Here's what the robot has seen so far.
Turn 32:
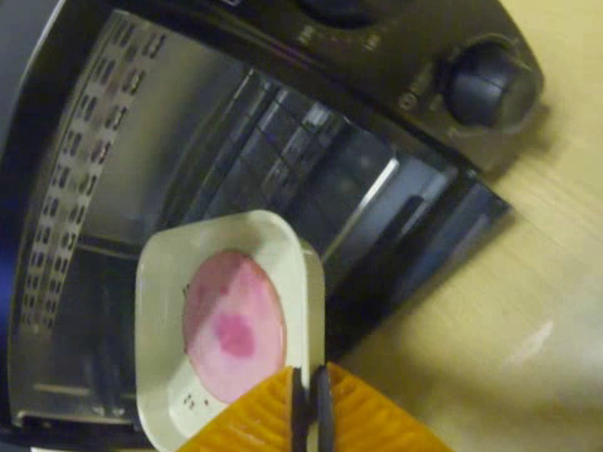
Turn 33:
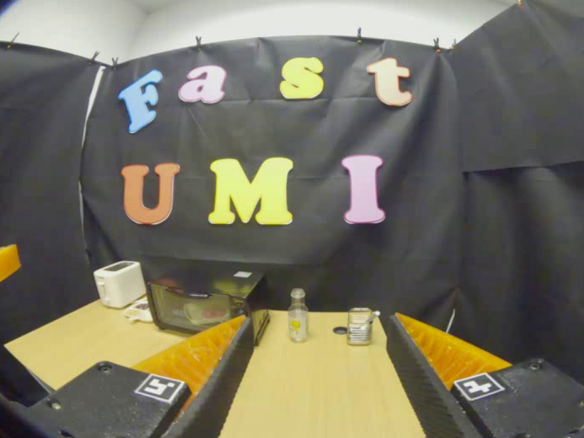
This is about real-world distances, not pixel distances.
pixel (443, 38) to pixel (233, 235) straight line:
1.646 meters
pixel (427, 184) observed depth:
1.042 meters
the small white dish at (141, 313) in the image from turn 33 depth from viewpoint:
0.860 meters
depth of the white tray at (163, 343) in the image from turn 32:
0.211 meters
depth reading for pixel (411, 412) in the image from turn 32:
0.196 meters
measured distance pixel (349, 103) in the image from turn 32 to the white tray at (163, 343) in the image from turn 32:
0.175 meters
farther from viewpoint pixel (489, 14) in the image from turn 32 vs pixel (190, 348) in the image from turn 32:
Pixel (190, 348) in the image from turn 32
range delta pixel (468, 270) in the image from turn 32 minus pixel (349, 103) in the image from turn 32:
0.072 meters
